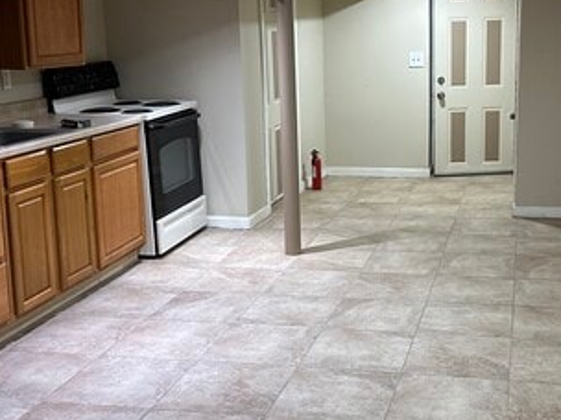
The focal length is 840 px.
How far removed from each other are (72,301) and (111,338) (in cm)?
61

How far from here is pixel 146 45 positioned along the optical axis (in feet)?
19.9

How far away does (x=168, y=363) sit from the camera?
392 centimetres

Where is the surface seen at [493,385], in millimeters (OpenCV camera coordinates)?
(907, 752, 3501)

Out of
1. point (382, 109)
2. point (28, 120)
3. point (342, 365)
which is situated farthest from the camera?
point (382, 109)

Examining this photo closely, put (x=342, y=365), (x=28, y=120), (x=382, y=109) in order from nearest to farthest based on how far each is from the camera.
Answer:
(x=342, y=365)
(x=28, y=120)
(x=382, y=109)

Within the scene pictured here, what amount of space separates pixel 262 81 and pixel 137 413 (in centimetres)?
346

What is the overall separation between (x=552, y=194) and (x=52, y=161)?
12.2 feet

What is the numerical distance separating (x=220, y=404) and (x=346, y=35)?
5.23m

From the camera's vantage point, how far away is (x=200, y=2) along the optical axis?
5.87m

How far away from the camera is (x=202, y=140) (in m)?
6.16

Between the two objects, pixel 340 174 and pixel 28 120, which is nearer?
pixel 28 120

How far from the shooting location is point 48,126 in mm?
5024

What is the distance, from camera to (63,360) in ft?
13.2

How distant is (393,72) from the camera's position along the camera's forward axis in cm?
792

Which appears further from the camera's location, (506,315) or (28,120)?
(28,120)

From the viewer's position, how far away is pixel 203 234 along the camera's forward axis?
613 centimetres

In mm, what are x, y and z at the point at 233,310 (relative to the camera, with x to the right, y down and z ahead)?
(-245, 540, 4579)

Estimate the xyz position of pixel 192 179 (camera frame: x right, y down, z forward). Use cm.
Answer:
(-60, -22, 602)

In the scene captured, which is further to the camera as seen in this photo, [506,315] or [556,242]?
[556,242]

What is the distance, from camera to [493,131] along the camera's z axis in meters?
7.85

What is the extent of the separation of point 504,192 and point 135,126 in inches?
137

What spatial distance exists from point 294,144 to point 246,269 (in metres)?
0.85
